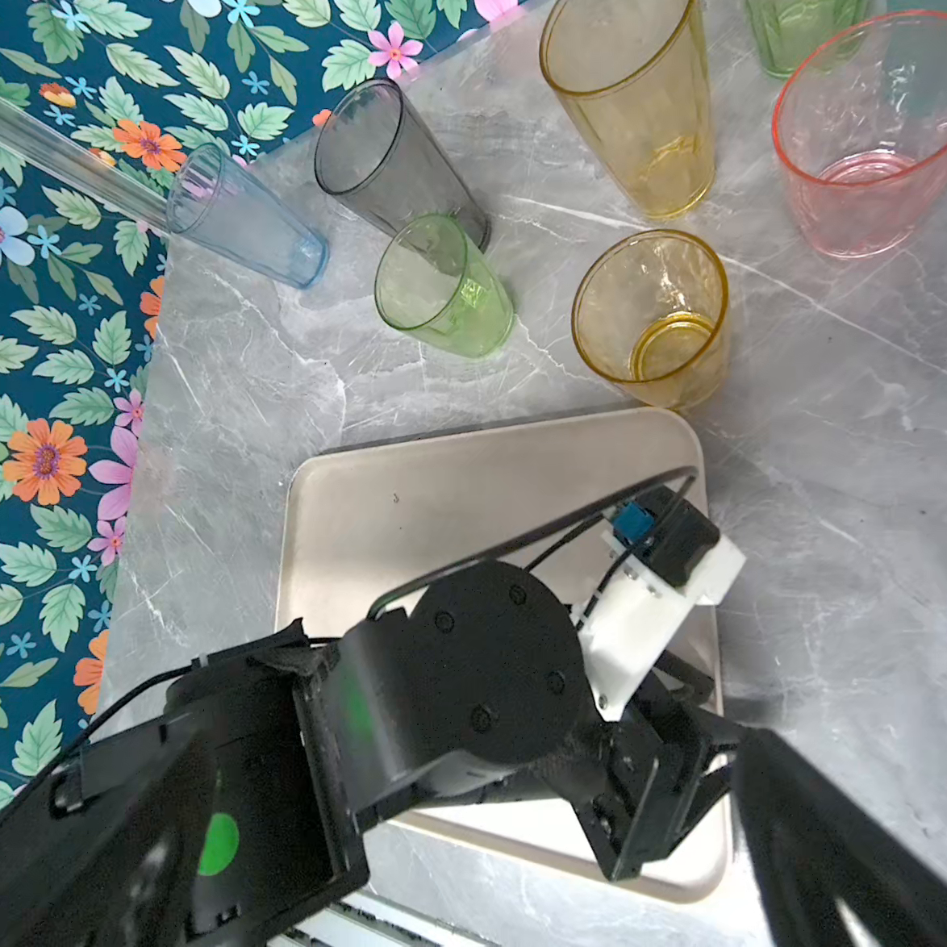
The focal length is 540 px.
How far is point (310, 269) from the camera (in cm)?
58.0
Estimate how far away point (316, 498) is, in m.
0.527
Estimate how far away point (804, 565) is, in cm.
30.7
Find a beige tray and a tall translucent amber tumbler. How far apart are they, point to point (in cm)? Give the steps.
Beige tray: at (394, 508), depth ≈ 47.0 cm
Tall translucent amber tumbler: at (657, 105), depth ≈ 29.4 cm
Difference in the image plane ≈ 27.7 cm
Depth difference = 47.0 − 29.4 = 17.6 cm
Distance = √(difference in the image plane² + depth difference²) = √(27.7² + 17.6²) = 32.8 cm
